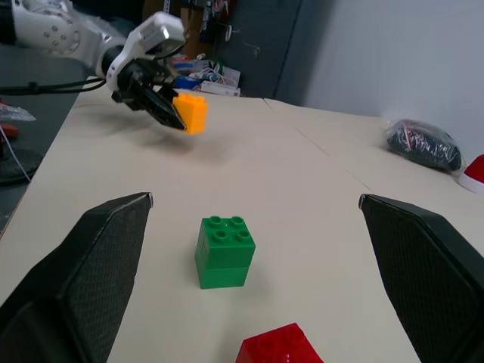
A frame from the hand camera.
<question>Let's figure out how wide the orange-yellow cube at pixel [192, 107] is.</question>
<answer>Best guess: 3 cm.</answer>
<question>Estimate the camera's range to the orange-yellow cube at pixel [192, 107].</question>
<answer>I'd estimate 34 cm.</answer>
